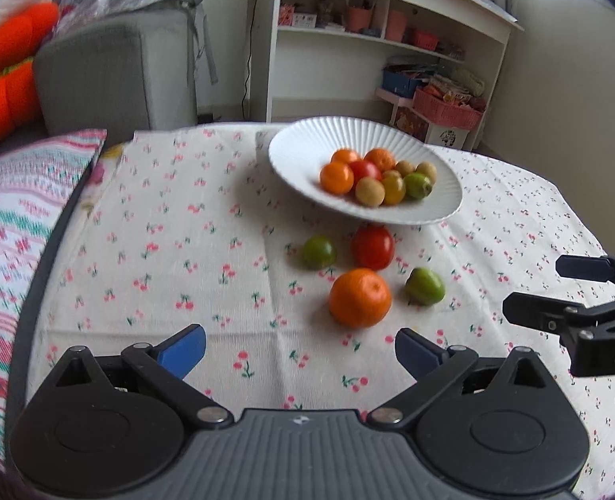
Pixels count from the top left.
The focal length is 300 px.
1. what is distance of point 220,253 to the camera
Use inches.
9.4 inches
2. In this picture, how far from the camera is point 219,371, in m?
0.172 meters
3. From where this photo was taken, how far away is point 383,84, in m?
1.255 meters
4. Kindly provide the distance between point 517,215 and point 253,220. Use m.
0.368 meters
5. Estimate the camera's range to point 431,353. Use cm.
9.9 centimeters
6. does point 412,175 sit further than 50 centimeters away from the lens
nope
